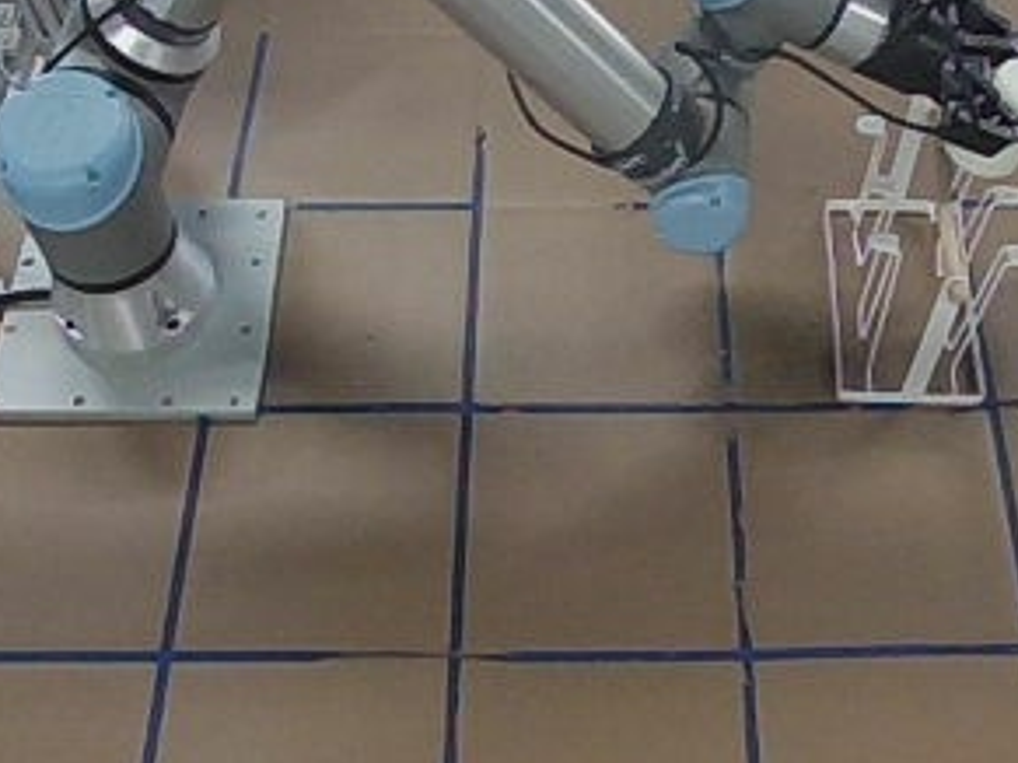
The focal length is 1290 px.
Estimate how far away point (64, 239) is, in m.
1.063
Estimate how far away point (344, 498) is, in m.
1.141
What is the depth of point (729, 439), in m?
1.160
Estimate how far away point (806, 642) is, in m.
1.064
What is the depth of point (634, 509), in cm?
113.0
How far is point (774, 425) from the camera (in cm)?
117.0
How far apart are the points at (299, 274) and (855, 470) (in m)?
0.566
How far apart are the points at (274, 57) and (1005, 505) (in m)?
0.895
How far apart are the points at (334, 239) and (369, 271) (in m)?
0.053
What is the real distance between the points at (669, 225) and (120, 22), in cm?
48.6
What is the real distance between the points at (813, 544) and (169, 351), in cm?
61.1
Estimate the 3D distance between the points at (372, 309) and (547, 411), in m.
0.205
